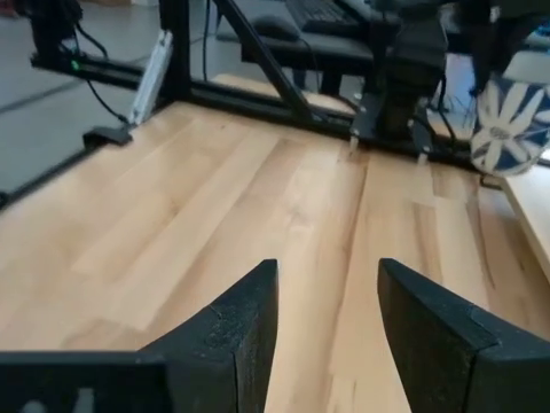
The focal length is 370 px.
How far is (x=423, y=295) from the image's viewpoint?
7.8 centimetres

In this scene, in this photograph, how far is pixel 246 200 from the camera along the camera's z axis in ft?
1.41

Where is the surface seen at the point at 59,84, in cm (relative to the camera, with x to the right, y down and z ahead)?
(-155.2, -88.0, 276.2)

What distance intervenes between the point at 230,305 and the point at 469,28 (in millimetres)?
351

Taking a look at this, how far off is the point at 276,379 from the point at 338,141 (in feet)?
1.33

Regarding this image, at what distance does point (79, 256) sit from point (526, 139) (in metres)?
0.43

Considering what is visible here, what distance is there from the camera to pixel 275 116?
603 mm

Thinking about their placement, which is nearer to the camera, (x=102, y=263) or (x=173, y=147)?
(x=102, y=263)

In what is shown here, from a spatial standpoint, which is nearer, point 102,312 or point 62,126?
point 102,312

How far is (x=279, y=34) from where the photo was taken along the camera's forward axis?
82.2 centimetres

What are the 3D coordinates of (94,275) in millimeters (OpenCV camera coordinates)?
(-150, 58, 318)

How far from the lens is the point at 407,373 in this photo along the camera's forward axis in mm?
83

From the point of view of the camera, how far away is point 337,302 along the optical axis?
32.2cm

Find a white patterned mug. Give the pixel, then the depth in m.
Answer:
(524, 109), 0.335 m

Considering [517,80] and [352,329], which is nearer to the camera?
[352,329]

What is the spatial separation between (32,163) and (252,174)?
6.136 ft

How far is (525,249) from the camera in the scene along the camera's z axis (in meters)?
0.41

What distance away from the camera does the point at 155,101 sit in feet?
2.00
